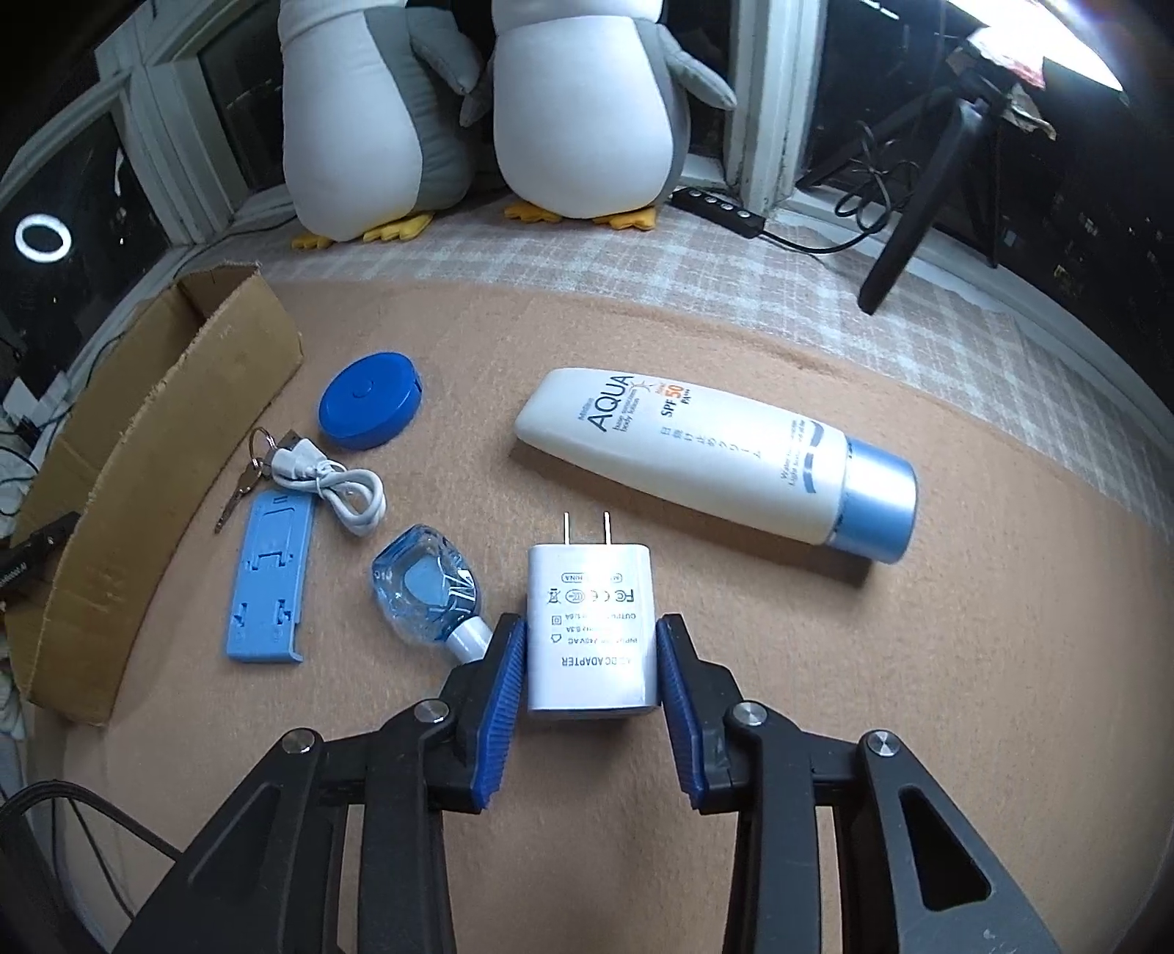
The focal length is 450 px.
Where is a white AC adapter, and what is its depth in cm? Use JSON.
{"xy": [591, 632], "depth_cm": 11.3}
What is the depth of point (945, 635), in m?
0.128
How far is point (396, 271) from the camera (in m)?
0.250
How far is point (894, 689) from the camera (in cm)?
12.2
